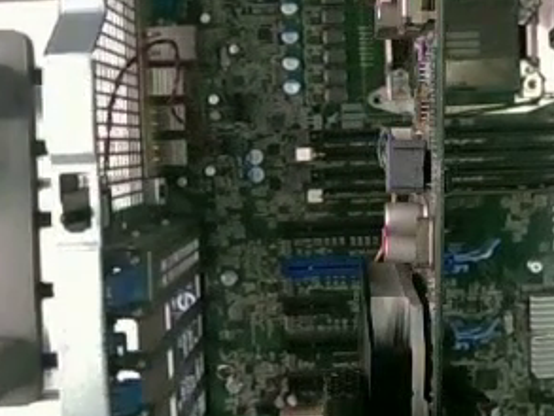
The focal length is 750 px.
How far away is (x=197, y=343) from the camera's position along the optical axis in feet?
1.282

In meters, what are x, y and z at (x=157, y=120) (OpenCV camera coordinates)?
(-0.059, -0.045, 0.384)

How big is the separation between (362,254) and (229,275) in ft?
0.235

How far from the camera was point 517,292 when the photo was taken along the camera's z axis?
392 mm

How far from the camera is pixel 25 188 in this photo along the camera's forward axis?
429mm

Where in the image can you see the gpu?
(416, 142)

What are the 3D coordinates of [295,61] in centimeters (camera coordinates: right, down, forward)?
(1.0, -7.6, 38.2)

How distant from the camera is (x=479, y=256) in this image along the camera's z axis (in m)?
0.389

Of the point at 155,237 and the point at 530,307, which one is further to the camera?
the point at 530,307

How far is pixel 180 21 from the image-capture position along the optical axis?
39.3 cm

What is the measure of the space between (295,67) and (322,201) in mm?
71

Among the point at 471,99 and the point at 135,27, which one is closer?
the point at 135,27

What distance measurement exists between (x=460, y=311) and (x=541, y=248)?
0.181ft

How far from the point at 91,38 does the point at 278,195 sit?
0.544 feet

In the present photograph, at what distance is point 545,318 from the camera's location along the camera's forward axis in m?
0.387

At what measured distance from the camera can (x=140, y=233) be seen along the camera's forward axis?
0.325 m

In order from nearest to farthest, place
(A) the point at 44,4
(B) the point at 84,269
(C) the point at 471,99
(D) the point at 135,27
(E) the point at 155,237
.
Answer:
1. (B) the point at 84,269
2. (E) the point at 155,237
3. (D) the point at 135,27
4. (C) the point at 471,99
5. (A) the point at 44,4

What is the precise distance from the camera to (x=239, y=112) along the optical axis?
1.293ft
